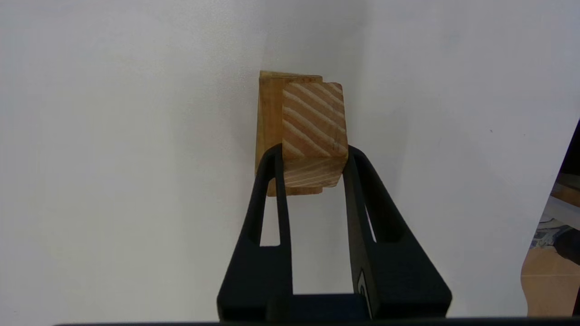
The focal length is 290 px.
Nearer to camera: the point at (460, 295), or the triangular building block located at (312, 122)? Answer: I'd say the triangular building block located at (312, 122).
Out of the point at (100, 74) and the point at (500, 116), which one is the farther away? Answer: I'd go with the point at (500, 116).
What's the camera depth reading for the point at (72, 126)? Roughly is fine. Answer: The camera is 173 mm from the point at (72, 126).
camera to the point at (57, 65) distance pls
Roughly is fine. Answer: Around 161 mm.
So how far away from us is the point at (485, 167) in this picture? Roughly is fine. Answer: Close to 209 mm.
